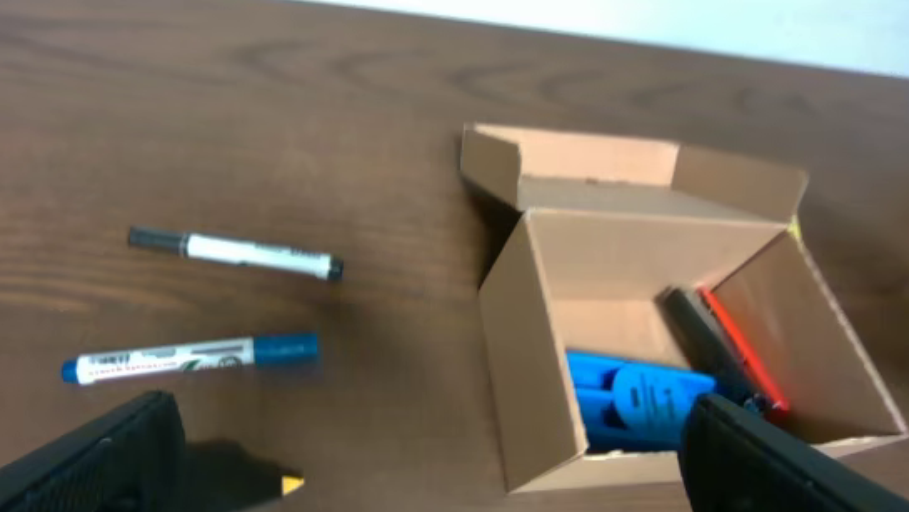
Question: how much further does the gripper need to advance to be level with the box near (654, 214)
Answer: 237 millimeters

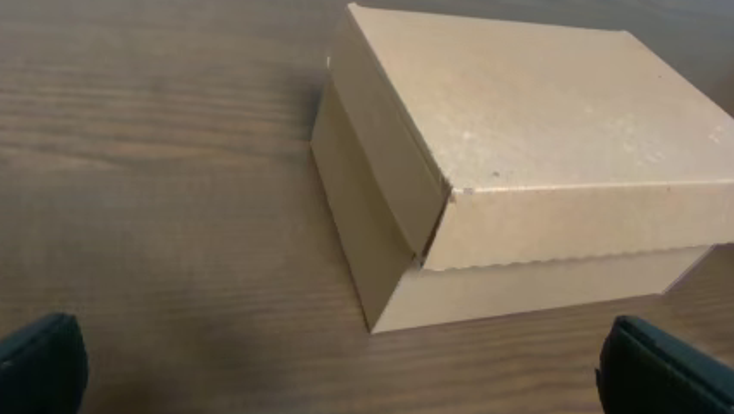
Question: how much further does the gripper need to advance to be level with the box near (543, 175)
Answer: 119 millimeters

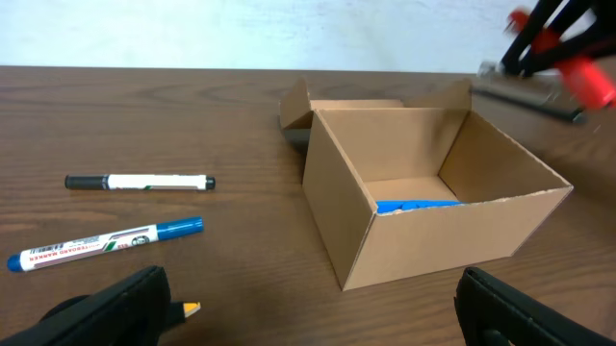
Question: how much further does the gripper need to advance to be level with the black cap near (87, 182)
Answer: 198 millimeters

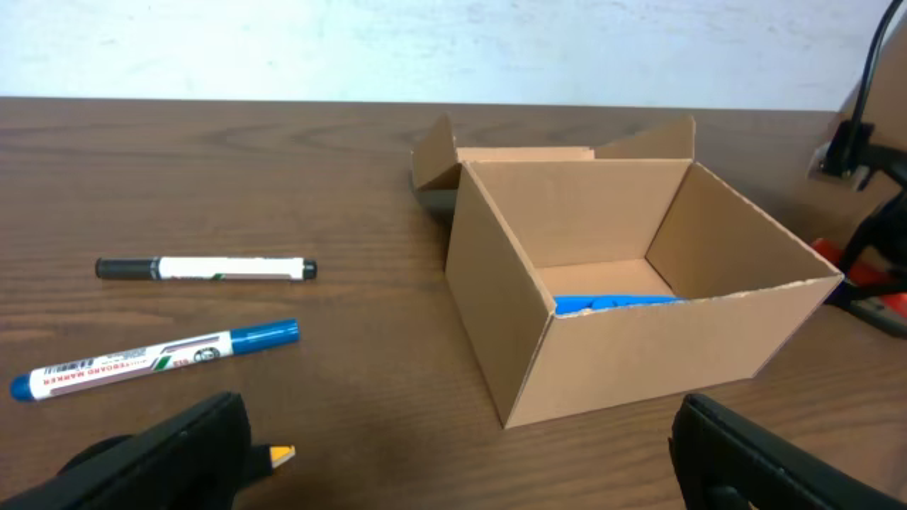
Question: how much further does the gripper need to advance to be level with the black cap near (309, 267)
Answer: 219 millimeters

